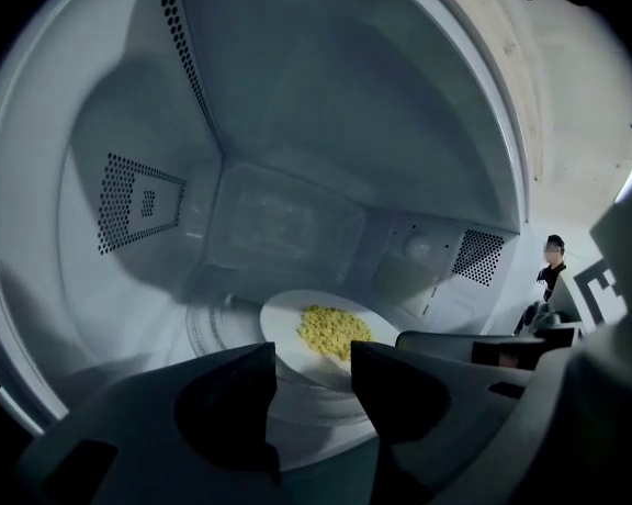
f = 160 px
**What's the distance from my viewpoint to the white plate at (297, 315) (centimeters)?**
15.7 centimeters

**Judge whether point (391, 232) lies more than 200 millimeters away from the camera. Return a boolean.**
true

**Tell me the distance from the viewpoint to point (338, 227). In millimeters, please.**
329 millimeters

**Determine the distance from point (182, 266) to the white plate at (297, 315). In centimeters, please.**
15.3 centimeters

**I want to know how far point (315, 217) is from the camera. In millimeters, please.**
307 millimeters

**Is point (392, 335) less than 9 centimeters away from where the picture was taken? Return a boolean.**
false

